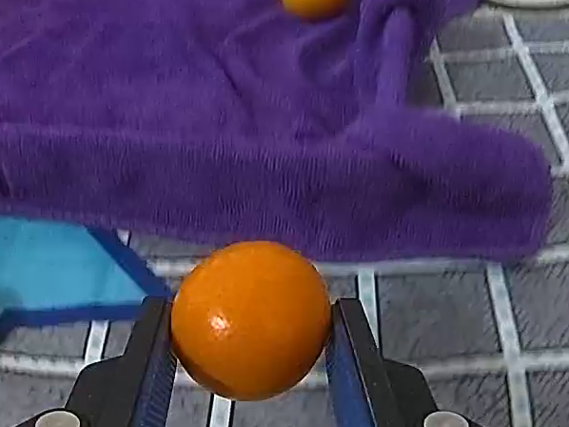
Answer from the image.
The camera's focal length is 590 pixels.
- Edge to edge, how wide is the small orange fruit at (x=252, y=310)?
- About 3 cm.
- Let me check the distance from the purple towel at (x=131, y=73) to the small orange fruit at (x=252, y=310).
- About 19 cm.
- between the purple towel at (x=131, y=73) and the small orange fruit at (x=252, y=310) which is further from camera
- The purple towel.
